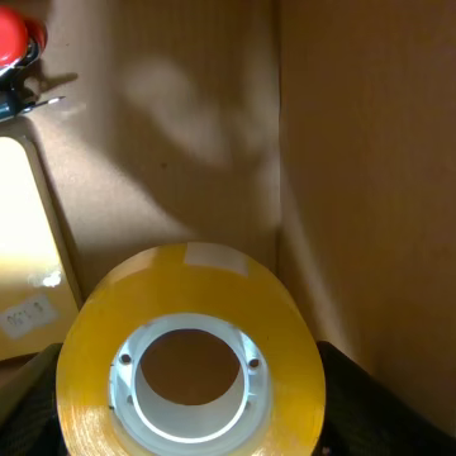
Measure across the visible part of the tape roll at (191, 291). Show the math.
Real size ~ 4.4 cm
Edges: (62, 350), (315, 348)
Size in the image = sqrt((315 - 62)**2 + (350 - 348)**2) = 253 px
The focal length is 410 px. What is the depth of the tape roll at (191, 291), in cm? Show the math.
Distance from the camera = focal length * real size / size in the image = 410 * 4.4 / 253 = 7.1 cm
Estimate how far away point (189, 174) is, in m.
0.147
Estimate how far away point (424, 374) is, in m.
0.073
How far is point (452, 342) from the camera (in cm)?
6.5
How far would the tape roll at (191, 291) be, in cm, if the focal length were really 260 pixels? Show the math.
Distance from the camera = focal length * real size / size in the image = 260 * 4.4 / 253 = 4.5 cm
